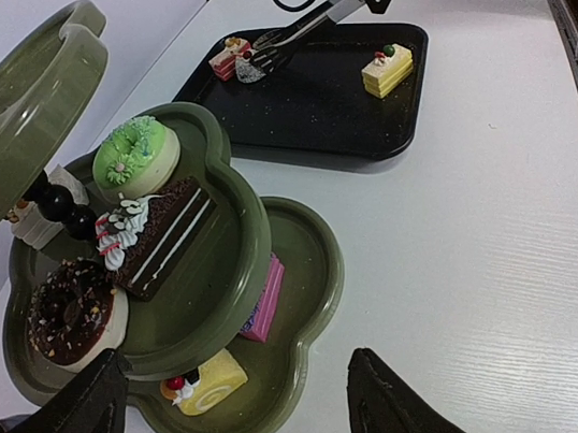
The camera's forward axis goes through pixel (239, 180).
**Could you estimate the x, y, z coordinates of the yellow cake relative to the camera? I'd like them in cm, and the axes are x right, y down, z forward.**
(16.6, -12.4, 38.1)

